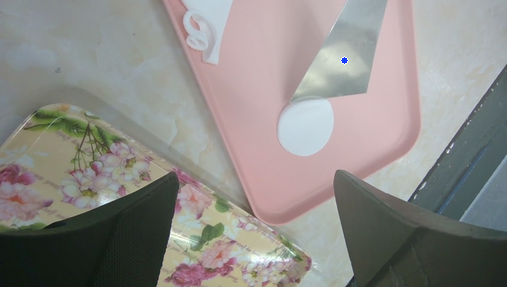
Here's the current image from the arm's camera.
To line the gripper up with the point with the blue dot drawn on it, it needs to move 7.5 cm right.
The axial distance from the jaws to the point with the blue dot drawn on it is 12.0 cm.
